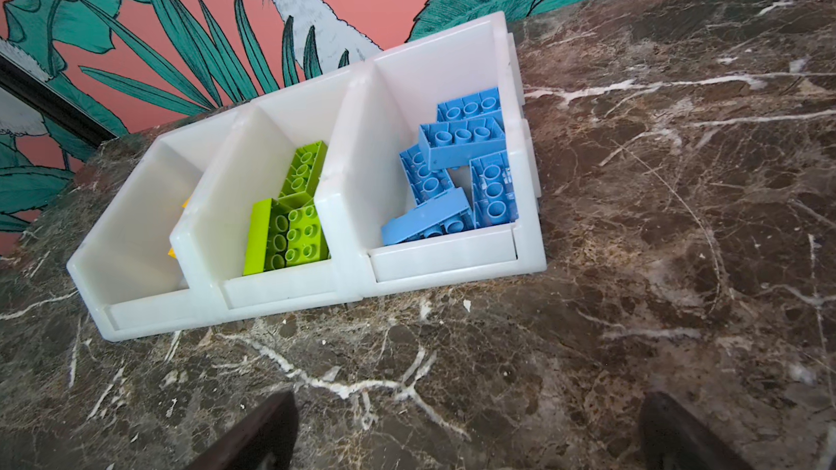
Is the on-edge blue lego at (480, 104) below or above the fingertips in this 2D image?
above
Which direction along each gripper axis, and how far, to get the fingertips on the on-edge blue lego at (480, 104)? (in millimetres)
right: 18 millimetres, up: 32 millimetres, forward: 249 millimetres
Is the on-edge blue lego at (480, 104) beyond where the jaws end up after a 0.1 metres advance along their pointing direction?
yes
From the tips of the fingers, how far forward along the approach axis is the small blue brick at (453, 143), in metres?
0.205 metres
